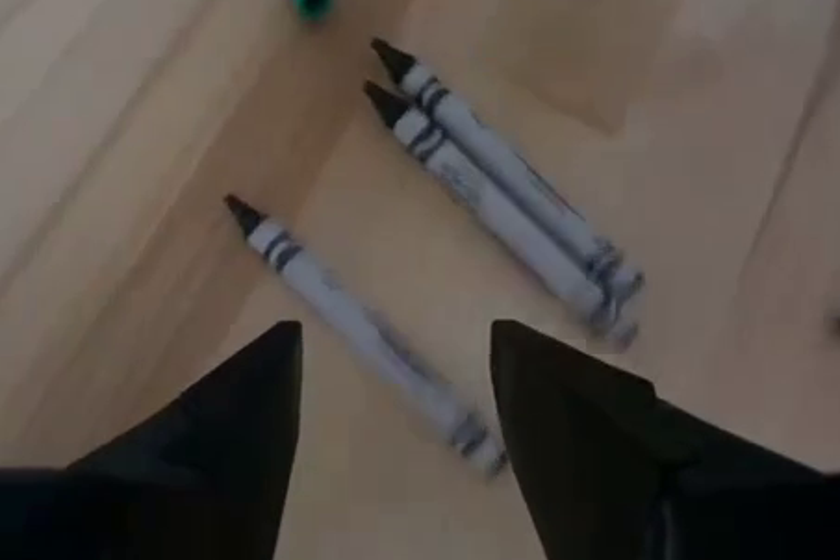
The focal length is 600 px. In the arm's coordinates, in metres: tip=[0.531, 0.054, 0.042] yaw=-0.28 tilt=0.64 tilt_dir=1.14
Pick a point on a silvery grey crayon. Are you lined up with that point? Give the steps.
Silvery grey crayon: at (382, 351)
Where the gripper would land if lowered vertically: (379, 370)
Gap right in the image ≈ 0.001 m
Gap up in the image ≈ 0.004 m
Image right, in the arm's axes = (cos(yaw), sin(yaw)) = (cos(-0.28), sin(-0.28)) = (0.961, -0.276)
Image up, in the arm's axes = (-sin(yaw), cos(yaw)) = (0.276, 0.961)
Move = gap right × image right + gap up × image up = 0.001 × (0.961, -0.276) + 0.004 × (0.276, 0.961) = (0.002, 0.004) m
New position = tip + move = (0.531, 0.054) + (0.002, 0.004) = (0.533, 0.058) m
Length of the move = √(0.002² + 0.004²) = 0.004 m
Lined up (within 0.02 m)? 0.004 < 0.02, so yes
